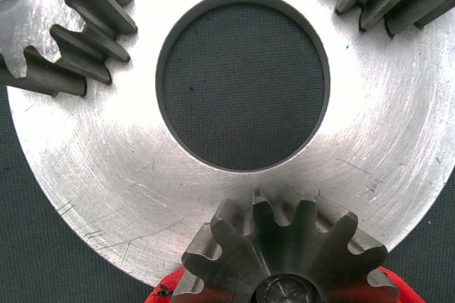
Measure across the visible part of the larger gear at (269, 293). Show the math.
True span ≈ 4.8 cm
Edges: (173, 294), (398, 292)
Span in the image = √((398 - 173)² + (294 - 292)²) = 225 px
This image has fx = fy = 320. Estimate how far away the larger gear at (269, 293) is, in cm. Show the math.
Distance = focal length · true span / span in the image = 320 · 4.8 / 225 = 6.8 cm
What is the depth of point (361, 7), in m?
0.090
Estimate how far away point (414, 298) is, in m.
0.073
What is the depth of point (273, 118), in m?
0.102
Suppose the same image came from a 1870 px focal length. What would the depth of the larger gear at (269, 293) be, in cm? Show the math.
Distance = focal length · true span / span in the image = 1870 · 4.8 / 225 = 39.9 cm
